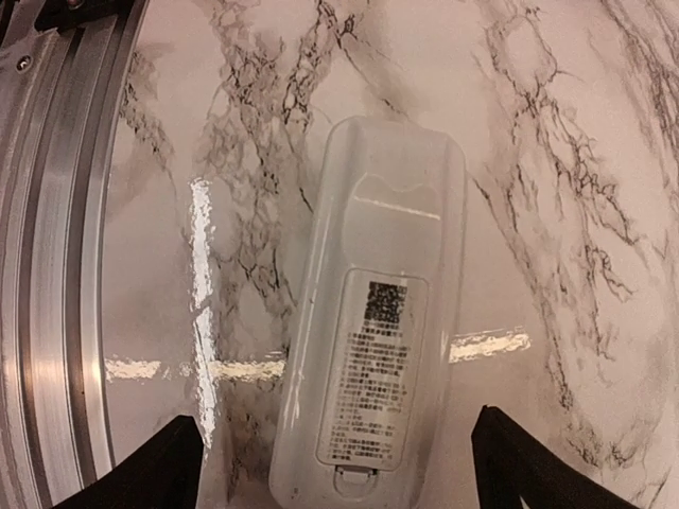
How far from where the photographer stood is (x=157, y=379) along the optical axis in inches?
4.48

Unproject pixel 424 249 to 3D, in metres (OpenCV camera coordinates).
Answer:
(0.027, -0.001, 0.105)

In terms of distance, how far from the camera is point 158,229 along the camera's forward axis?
0.410 ft

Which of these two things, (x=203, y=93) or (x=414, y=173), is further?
(x=203, y=93)

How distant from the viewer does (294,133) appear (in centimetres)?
13.5

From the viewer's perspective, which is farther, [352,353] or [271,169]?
[271,169]

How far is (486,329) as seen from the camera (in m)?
0.122

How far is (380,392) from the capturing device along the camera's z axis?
9.5cm

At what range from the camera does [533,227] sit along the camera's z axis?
131 millimetres

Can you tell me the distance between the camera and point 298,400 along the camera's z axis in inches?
3.80

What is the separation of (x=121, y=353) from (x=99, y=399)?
0.84 inches

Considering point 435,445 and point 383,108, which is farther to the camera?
point 383,108

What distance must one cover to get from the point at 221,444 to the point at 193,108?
13.0 centimetres

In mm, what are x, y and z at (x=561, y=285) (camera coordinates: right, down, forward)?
(92, 13, 126)

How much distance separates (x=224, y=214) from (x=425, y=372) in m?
0.086

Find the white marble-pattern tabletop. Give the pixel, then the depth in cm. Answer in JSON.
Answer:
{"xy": [551, 159], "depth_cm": 13.8}

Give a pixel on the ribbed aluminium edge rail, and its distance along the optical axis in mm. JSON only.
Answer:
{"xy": [52, 265], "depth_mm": 120}

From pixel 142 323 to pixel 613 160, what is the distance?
221 mm

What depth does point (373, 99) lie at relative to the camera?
5.50 inches
